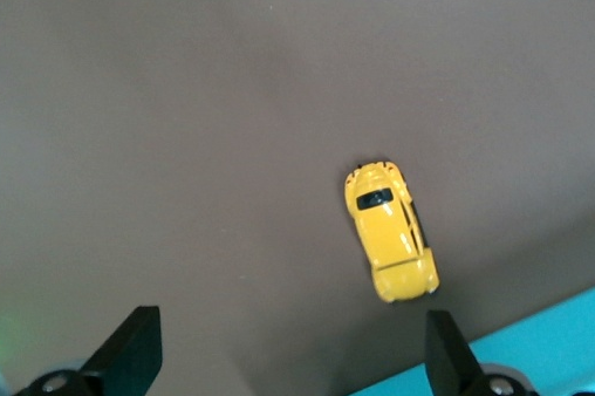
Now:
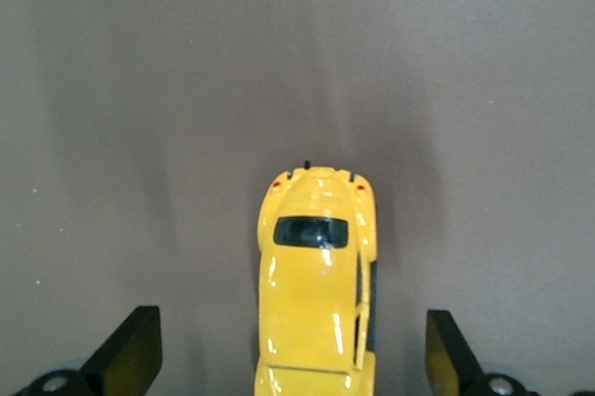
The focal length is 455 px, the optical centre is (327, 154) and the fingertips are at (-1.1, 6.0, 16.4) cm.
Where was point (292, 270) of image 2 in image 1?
[372, 220]
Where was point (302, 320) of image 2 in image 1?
[386, 242]
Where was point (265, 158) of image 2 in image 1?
[336, 170]
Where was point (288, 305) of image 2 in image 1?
[376, 238]
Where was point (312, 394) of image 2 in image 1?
[404, 277]
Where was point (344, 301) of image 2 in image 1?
[403, 226]
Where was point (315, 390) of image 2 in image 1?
[405, 275]
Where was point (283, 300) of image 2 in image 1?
[373, 237]
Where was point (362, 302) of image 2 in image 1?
[411, 223]
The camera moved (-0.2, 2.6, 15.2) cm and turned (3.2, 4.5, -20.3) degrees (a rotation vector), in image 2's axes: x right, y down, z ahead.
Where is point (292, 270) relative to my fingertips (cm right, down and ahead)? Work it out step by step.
Match in image 1: (372, 220)
Lens distortion: small, but the shift is too small to rely on once the turn is undone
Depth by eye ≈ 15.5 cm
Right of the camera = (x - centre x) × depth / focal length = (292 - 327) × 15.5 / 455 = -1.2 cm
Down from the camera = (y - centre y) × depth / focal length = (270 - 154) × 15.5 / 455 = 4.0 cm
Offset = (right, down, depth) - fingertips = (-1.2, 4.0, 15.5) - (-1.1, 6.0, 16.4) = (-0.1, -2.0, -0.9) cm
Between the fingers? no
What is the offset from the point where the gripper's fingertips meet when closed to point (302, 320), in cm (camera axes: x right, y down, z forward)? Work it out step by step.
Match in image 1: (386, 242)
Lens distortion: small
Without the rotation = (386, 242) rotated by (-3.2, -4.5, 20.3) degrees = (312, 277)
Parallax in y = 277 - 320 = -43 px
Pixels from centre = 277 - 154 = 123 px
Depth = (focal length × move down - pixels from centre × move ahead) / parallax = (455 × 2.6 - 123 × 15.2) / (-43) = (1183 - 1869.6) / (-43) = -686.6 / (-43) = 16.0 cm
Right of the camera = (x - centre x) × depth / focal length = (302 - 327) × 16.0 / 455 = -0.9 cm
Down from the camera = (y - centre y) × depth / focal length = (320 - 154) × 16.0 / 455 = 5.8 cm
Offset = (right, down, depth) - fingertips = (-0.9, 5.8, 16.0) - (-1.1, 6.0, 16.4) = (0.2, -0.2, -0.4) cm
Between the fingers? yes
